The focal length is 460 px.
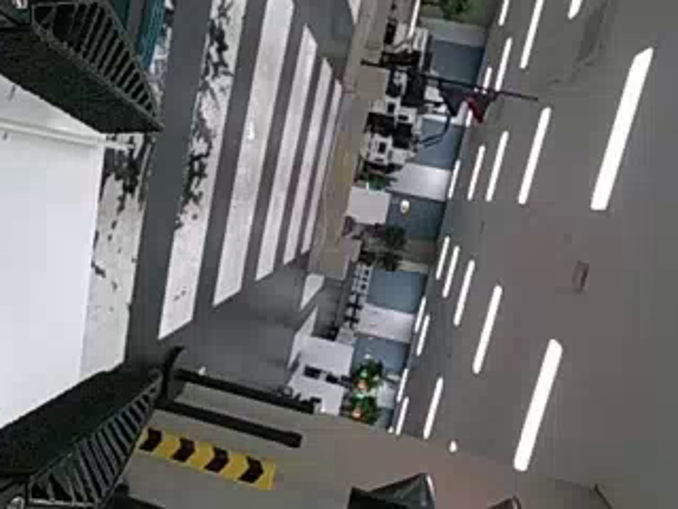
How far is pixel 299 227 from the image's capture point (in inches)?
216.07

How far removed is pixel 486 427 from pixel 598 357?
2.48 metres

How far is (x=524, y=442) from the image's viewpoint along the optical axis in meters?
4.11

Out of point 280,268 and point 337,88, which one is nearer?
point 280,268

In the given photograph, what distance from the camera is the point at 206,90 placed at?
7.753ft

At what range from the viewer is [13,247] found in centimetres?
43.8

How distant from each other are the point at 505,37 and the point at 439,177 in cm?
453.3

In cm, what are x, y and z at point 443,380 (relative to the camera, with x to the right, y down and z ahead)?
(193.2, 233.1, 853.4)

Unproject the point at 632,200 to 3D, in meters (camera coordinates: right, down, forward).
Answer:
(2.076, -0.383, 3.283)

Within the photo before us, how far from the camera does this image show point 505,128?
8.38 meters

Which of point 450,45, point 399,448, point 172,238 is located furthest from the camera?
point 450,45

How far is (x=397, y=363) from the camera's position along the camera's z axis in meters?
14.74

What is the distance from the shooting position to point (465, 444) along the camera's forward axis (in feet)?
19.89

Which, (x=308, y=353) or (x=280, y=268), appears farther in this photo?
(x=308, y=353)

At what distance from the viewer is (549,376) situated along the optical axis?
3939 mm

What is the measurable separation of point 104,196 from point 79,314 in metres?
1.35

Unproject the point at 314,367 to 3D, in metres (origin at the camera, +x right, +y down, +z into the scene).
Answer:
(-0.413, 1.914, 7.754)

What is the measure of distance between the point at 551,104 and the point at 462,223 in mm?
4909

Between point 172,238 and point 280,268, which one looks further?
point 280,268

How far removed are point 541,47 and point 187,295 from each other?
6.76m

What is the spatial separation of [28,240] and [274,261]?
4184 millimetres

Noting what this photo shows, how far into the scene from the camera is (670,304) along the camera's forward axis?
2.60 meters

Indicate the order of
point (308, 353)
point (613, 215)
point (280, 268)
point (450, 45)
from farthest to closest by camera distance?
point (450, 45), point (308, 353), point (280, 268), point (613, 215)
